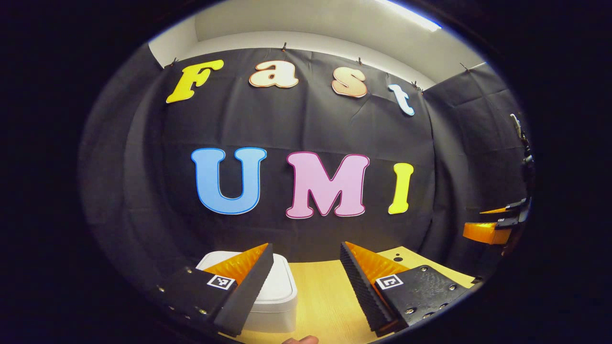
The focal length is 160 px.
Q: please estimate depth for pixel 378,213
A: About 67.0 cm.
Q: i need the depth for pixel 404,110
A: It's 67.4 cm away.
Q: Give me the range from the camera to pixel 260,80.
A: About 59.7 cm.
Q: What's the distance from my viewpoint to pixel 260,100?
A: Pixel 260,100 sits about 59.5 cm away.
